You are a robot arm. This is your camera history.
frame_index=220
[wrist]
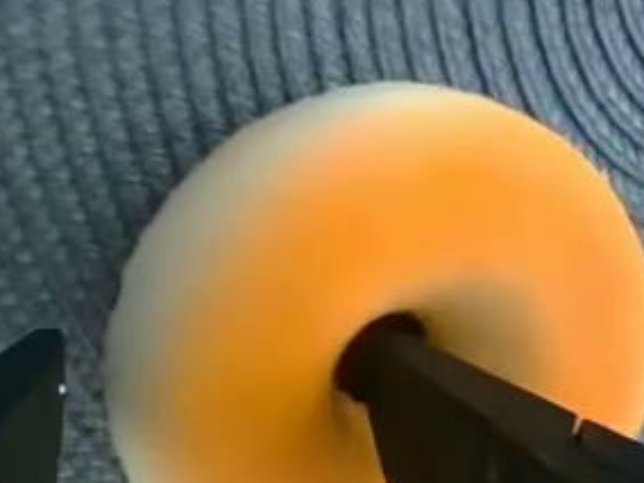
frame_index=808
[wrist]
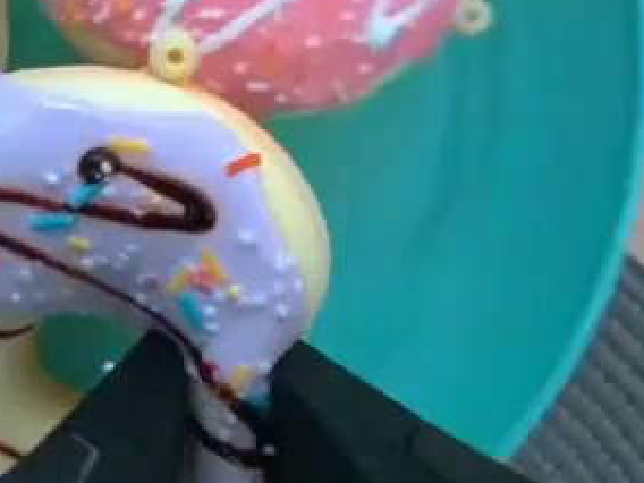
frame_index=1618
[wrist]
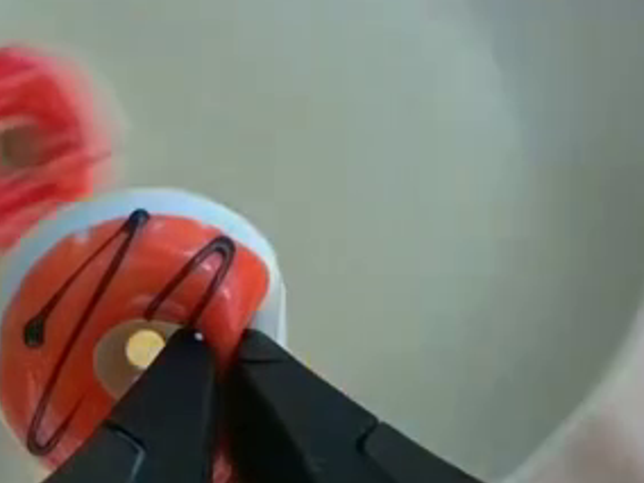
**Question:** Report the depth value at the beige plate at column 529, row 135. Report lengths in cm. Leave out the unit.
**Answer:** 21.3

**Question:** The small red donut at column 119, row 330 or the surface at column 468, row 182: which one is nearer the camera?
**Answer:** small red donut at column 119, row 330

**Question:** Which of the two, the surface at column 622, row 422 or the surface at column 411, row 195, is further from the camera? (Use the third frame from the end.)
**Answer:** surface at column 622, row 422

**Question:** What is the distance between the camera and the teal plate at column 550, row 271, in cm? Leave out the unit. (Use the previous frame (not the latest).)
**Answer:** 15.4

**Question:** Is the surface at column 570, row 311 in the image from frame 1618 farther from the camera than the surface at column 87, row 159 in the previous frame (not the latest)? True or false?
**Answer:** True

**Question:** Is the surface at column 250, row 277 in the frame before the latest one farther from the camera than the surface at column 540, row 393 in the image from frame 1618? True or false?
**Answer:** False

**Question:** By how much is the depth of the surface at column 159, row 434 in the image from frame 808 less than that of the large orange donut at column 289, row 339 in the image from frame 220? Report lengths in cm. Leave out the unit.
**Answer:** 2.8

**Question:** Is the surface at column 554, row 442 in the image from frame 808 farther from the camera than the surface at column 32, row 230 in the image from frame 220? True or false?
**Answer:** True

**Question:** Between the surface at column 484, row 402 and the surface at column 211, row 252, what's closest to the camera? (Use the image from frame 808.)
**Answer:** surface at column 211, row 252

